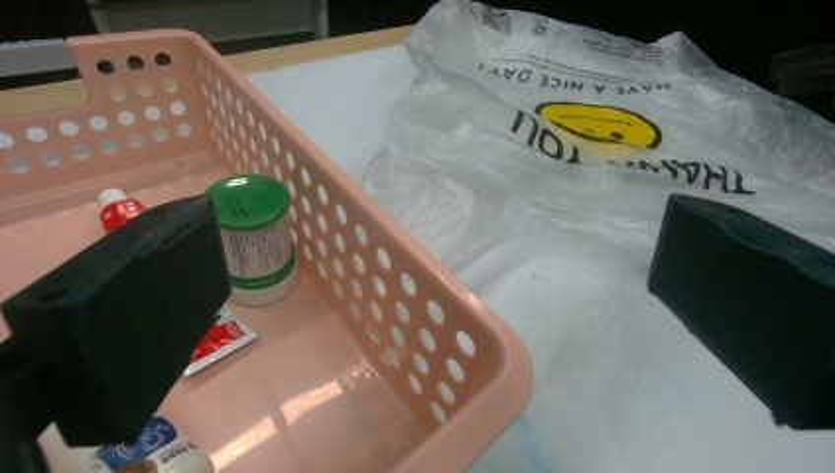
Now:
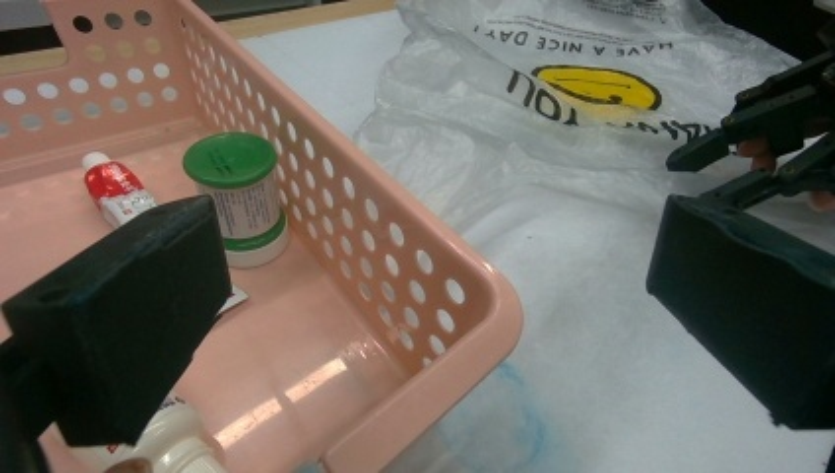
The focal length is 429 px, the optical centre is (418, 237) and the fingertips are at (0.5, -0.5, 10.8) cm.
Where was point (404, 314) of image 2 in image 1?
[413, 357]
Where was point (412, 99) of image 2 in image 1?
[420, 140]
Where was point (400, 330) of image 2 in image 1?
[409, 373]
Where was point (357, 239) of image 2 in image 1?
[368, 283]
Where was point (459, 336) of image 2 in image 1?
[471, 390]
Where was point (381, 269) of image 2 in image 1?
[391, 313]
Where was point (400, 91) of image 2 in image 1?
[408, 132]
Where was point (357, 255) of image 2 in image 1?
[367, 298]
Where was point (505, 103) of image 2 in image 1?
[509, 143]
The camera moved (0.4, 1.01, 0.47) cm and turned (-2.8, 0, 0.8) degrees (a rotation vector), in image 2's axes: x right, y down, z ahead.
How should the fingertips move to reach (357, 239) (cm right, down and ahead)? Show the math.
Match in image 1: (368, 283)
Lens distortion: small
With the camera's turn undone = (368, 283) rotated by (2.8, 0, -0.8) degrees = (369, 263)
Parallax in y = 263 - 239 = 24 px
Pixels from centre = 263 - 237 = 26 px
Depth = (focal length × move down - pixels from centre × move ahead) / parallax = (429 × 1.01 - 26 × 0.47) / 24 = (433.29 - 12.22) / 24 = 421.07 / 24 = 17.5 cm
Right of the camera = (x - centre x) × depth / focal length = (357 - 418) × 17.5 / 429 = -2.5 cm
Down from the camera = (y - centre y) × depth / focal length = (239 - 237) × 17.5 / 429 = 0.1 cm
From the fingertips = (right, down, depth) - fingertips = (-2.5, 0.1, 17.5) - (0.5, -0.5, 10.8) = (-3.0, 0.6, 6.7) cm
Would the fingertips close on that exact spot? no
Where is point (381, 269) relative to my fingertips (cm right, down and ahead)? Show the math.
Match in image 1: (391, 313)
Lens distortion: small
With the camera's turn undone = (391, 313) rotated by (2.8, 0, -0.8) degrees = (392, 292)
Parallax in y = 292 - 269 = 23 px
Pixels from centre = 292 - 237 = 55 px
Depth = (focal length × move down - pixels from centre × move ahead) / parallax = (429 × 1.01 - 55 × 0.47) / 23 = (433.29 - 25.85) / 23 = 407.44 / 23 = 17.7 cm
Right of the camera = (x - centre x) × depth / focal length = (381 - 418) × 17.7 / 429 = -1.5 cm
Down from the camera = (y - centre y) × depth / focal length = (269 - 237) × 17.7 / 429 = 1.3 cm
From the fingertips = (right, down, depth) - fingertips = (-1.5, 1.3, 17.7) - (0.5, -0.5, 10.8) = (-2.0, 1.8, 6.9) cm
Would the fingertips close on that exact spot? no
